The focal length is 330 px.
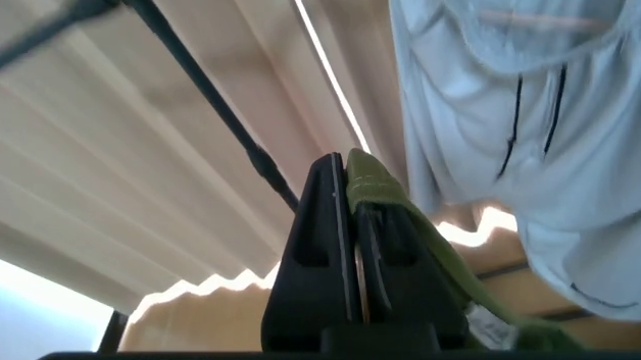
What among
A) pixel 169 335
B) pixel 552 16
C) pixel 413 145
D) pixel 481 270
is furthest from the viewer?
pixel 169 335

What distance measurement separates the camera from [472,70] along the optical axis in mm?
494

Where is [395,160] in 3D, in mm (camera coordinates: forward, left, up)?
(988, -219, 57)

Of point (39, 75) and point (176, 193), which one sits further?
point (176, 193)

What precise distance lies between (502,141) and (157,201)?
1021 millimetres

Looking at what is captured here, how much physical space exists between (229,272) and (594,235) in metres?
1.34

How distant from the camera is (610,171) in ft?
1.31

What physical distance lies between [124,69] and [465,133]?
752mm

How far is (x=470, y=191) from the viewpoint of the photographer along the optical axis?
2.260 feet

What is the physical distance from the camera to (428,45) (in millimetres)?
513

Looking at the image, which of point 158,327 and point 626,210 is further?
point 158,327

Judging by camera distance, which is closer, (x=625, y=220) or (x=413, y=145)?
(x=625, y=220)

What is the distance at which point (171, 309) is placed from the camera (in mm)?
1684

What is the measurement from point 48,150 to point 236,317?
1.00 m

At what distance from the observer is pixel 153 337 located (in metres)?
1.62

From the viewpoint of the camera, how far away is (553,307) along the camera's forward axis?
989mm

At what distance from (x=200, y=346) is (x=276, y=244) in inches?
24.36

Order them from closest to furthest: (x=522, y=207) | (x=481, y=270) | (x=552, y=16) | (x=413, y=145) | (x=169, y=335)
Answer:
1. (x=552, y=16)
2. (x=522, y=207)
3. (x=413, y=145)
4. (x=481, y=270)
5. (x=169, y=335)

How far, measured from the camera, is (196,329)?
1.55 metres

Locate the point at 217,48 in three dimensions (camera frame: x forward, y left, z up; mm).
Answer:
(732, 230, 293)

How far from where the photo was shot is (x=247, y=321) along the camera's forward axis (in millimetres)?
1457

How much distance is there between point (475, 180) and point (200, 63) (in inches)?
25.38

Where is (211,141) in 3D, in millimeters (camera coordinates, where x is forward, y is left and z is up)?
(923, 307, 108)
